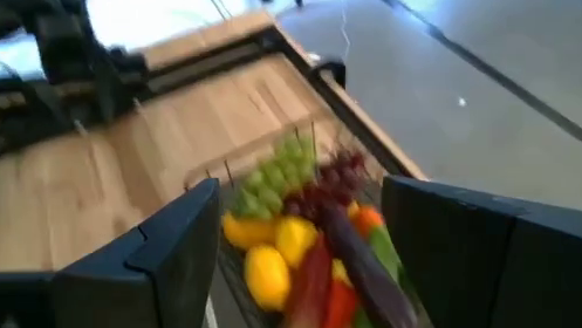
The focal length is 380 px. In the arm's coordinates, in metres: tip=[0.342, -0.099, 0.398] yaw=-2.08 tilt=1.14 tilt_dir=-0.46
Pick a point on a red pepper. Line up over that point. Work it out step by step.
Red pepper: pixel (343, 295)
Going straight down, the gripper lands: below the picture
Offset right in the picture ≈ 0.036 m
Offset up in the picture ≈ 0.087 m
Picture right, in the arm's axes = (cos(yaw), sin(yaw)) = (cos(-2.08), sin(-2.08)) = (-0.487, -0.873)
Picture up, in the arm's axes = (-sin(yaw), cos(yaw)) = (0.873, -0.487)
Move = offset right × picture right + offset up × picture up = 0.036 × (-0.487, -0.873) + 0.087 × (0.873, -0.487) = (0.058, -0.074) m
Goal = tip + move = (0.342, -0.099) + (0.058, -0.074) = (0.400, -0.173) m
Length of the move = √(0.058² + (-0.074)²) = 0.094 m
Lined up already (within 0.02 m)? 0.094 ≥ 0.02, so no
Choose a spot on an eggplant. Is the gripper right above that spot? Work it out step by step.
Eggplant: pixel (390, 309)
Going straight down, the gripper lands: below the picture
Offset right in the picture ≈ 0.074 m
Offset up in the picture ≈ 0.061 m
Picture right, in the arm's axes = (cos(yaw), sin(yaw)) = (cos(-2.08), sin(-2.08)) = (-0.487, -0.873)
Picture up, in the arm's axes = (-sin(yaw), cos(yaw)) = (0.873, -0.487)
Move = offset right × picture right + offset up × picture up = 0.074 × (-0.487, -0.873) + 0.061 × (0.873, -0.487) = (0.017, -0.094) m
Goal = tip + move = (0.342, -0.099) + (0.017, -0.094) = (0.359, -0.193) m
Length of the move = √(0.017² + (-0.094)²) = 0.096 m
Lined up (within 0.02 m)? 0.096 ≥ 0.02, so no
